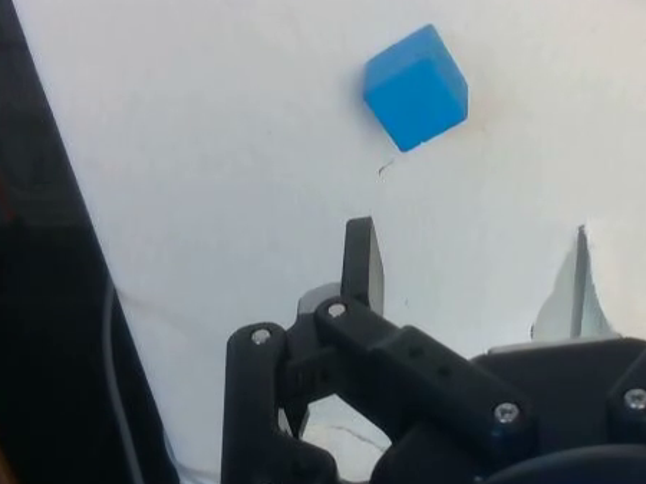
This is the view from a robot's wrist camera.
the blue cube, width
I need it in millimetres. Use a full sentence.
The blue cube is roughly 66 mm across.
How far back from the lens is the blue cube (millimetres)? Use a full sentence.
In camera coordinates, the blue cube has a depth of 539 mm.
